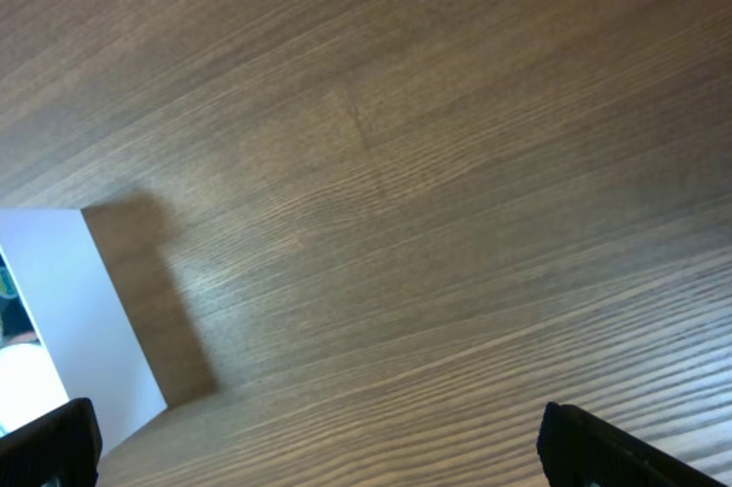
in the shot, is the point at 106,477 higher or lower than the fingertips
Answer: lower
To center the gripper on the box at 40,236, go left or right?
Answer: left
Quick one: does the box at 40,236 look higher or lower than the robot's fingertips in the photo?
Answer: higher
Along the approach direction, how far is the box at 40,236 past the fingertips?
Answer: 248 millimetres
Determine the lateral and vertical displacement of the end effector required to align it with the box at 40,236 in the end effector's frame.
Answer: left by 222 millimetres / down by 61 millimetres
